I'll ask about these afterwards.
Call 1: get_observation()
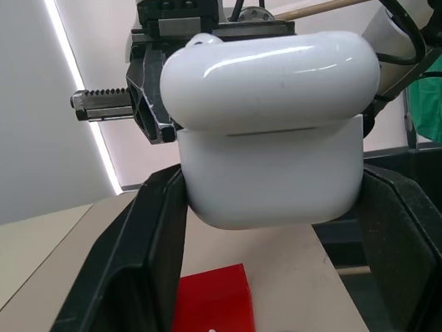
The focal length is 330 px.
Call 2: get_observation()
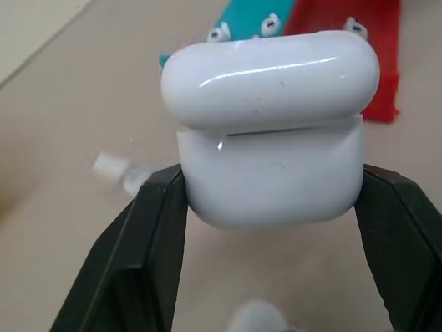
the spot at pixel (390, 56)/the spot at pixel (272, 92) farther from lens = spot at pixel (390, 56)
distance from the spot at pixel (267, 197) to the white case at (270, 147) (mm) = 12
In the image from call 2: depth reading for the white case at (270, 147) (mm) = 80
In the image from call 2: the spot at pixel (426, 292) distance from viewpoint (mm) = 61
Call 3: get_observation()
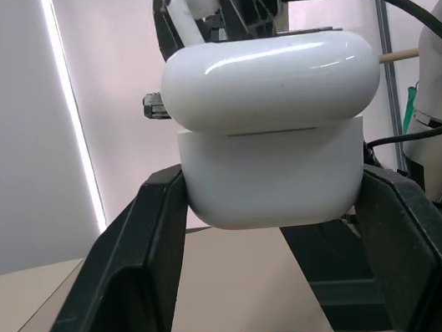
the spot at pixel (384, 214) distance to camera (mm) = 76
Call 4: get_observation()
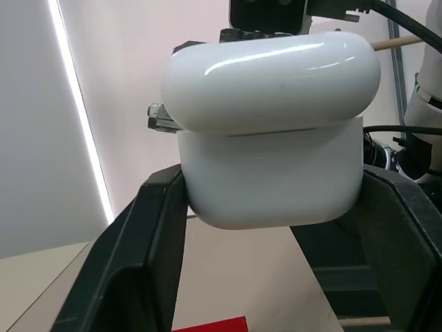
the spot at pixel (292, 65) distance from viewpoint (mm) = 68
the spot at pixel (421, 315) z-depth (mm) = 62
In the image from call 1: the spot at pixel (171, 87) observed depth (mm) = 74
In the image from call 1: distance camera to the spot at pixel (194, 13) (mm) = 161
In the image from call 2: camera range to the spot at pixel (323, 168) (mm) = 79
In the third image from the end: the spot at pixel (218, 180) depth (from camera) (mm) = 82
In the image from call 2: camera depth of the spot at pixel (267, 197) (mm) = 81
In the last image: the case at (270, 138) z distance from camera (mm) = 83
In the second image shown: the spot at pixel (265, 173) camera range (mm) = 80
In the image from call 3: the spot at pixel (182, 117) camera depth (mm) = 76
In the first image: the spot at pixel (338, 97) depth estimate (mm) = 70
